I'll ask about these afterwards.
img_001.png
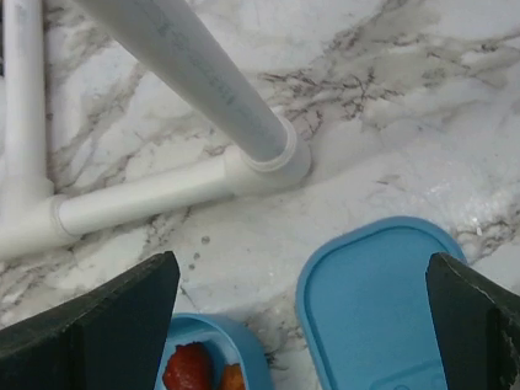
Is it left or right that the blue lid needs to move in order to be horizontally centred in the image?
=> Left
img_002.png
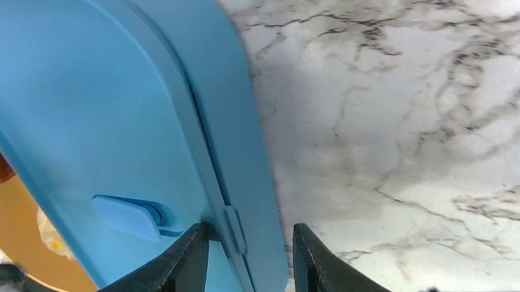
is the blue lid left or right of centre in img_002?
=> Left
